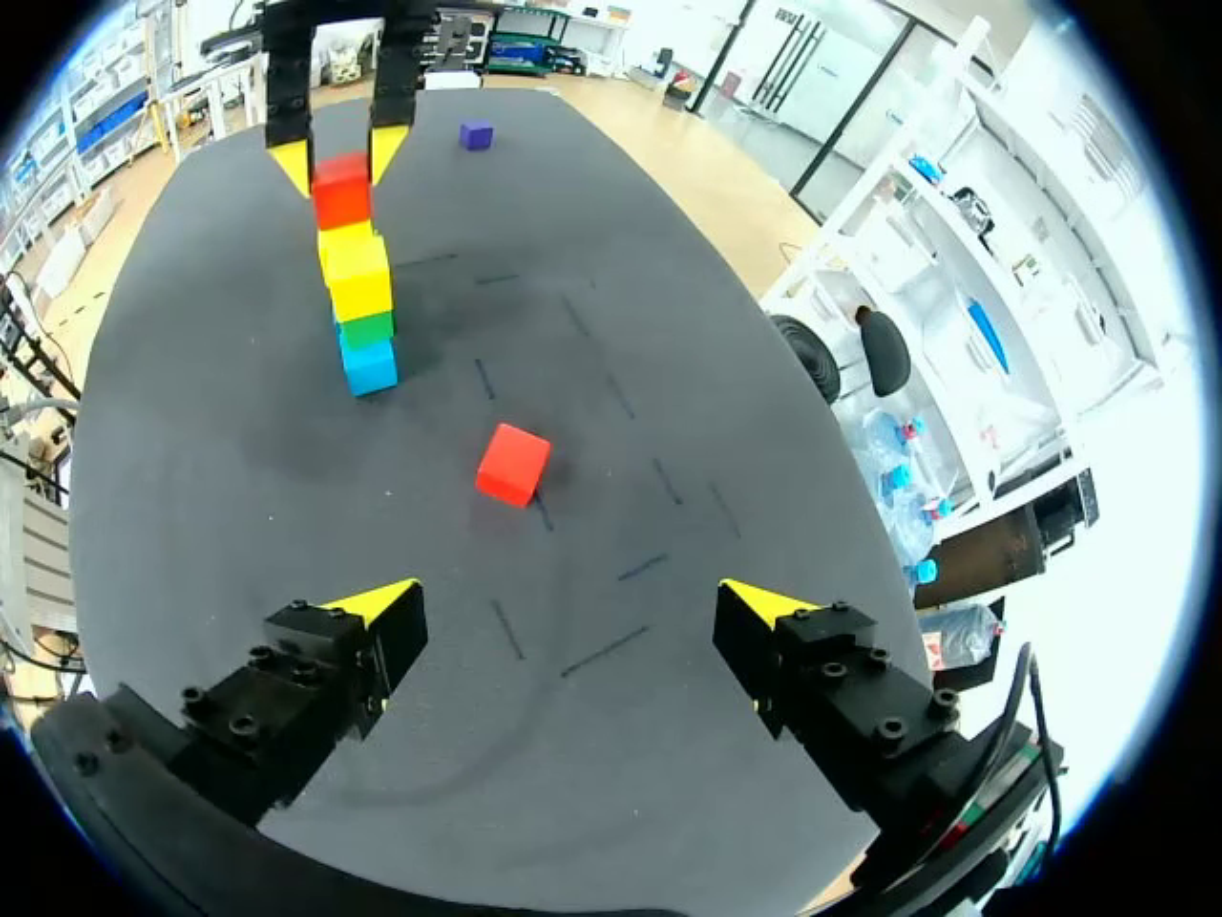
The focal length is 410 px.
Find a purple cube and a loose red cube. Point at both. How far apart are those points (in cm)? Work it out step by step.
Purple cube: at (478, 136), depth ≈ 35.9 cm
Loose red cube: at (514, 467), depth ≈ 20.3 cm
Difference in the image plane ≈ 38.3 cm
Depth difference = 35.9 - 20.3 = 15.6 cm
Total distance = √(difference in the image plane² + depth difference²) = √(38.3² + 15.6²) = 41.4 cm
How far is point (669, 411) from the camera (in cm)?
28.2
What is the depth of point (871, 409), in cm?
99.3
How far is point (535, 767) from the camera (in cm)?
16.4
